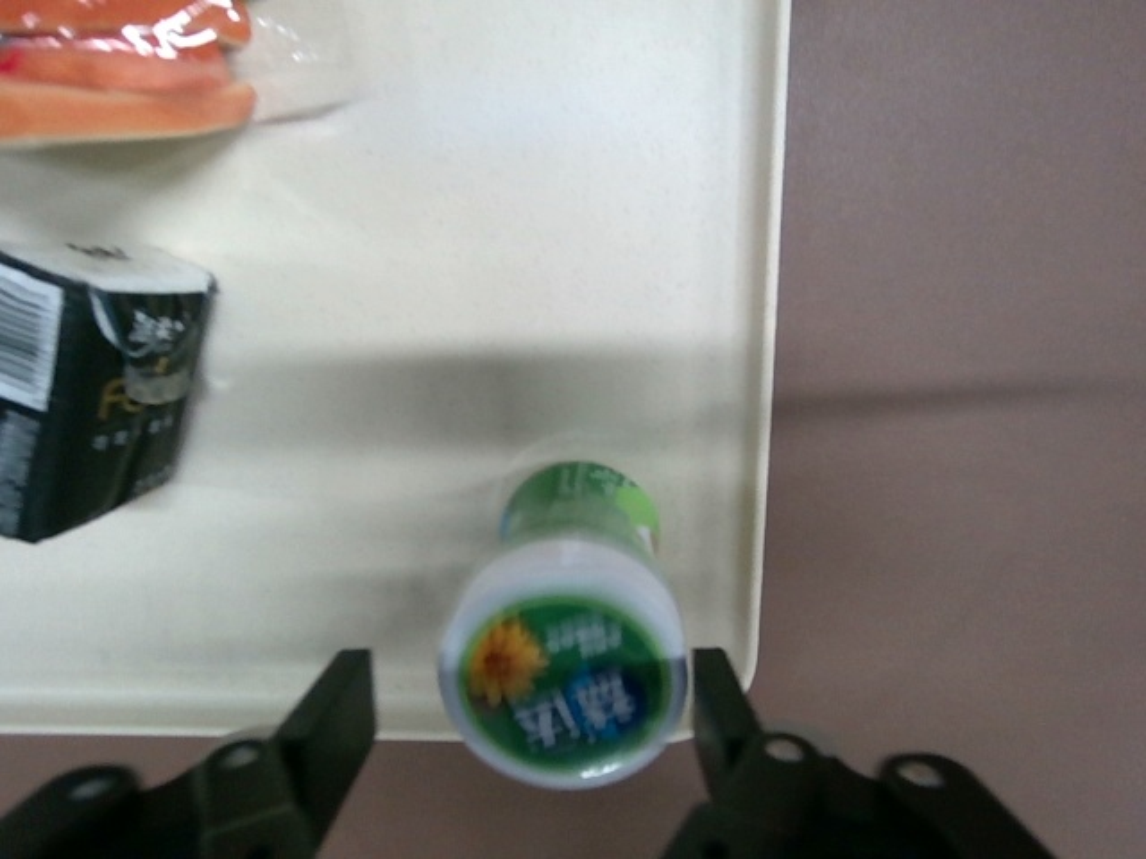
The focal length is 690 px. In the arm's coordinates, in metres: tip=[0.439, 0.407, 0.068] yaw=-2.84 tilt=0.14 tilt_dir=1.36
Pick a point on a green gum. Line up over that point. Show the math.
Green gum: pixel (566, 663)
Where the gripper would land: (537, 667)
Gap right in the image: about 0.007 m
Gap up in the image: about 0.005 m
Image right, in the arm's axes = (cos(yaw), sin(yaw)) = (cos(-2.84), sin(-2.84)) = (-0.955, -0.297)
Image up, in the arm's axes = (-sin(yaw), cos(yaw)) = (0.297, -0.955)
Move = gap right * image right + gap up * image up = 0.007 * (-0.955, -0.297) + 0.005 * (0.297, -0.955) = (-0.005, -0.007) m
New position = tip + move = (0.439, 0.407) + (-0.005, -0.007) = (0.434, 0.400) m
Length of the move = sqrt((-0.005)^2 + (-0.007)^2) = 0.009 m
Lined up already (within 0.02 m)? 0.009 < 0.02, so yes
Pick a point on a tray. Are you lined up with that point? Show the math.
Tray: pixel (448, 233)
Where the gripper would land: (537, 667)
Gap right in the image: about -0.033 m
Gap up in the image: about 0.097 m
Image right, in the arm's axes = (cos(yaw), sin(yaw)) = (cos(-2.84), sin(-2.84)) = (-0.955, -0.297)
Image up, in the arm's axes = (-sin(yaw), cos(yaw)) = (0.297, -0.955)
Move = gap right * image right + gap up * image up = -0.033 * (-0.955, -0.297) + 0.097 * (0.297, -0.955) = (0.060, -0.083) m
New position = tip + move = (0.439, 0.407) + (0.060, -0.083) = (0.499, 0.324) m
Length of the move = sqrt(0.060^2 + (-0.083)^2) = 0.102 m
Lined up (within 0.02 m)? 0.102 >= 0.02, so no
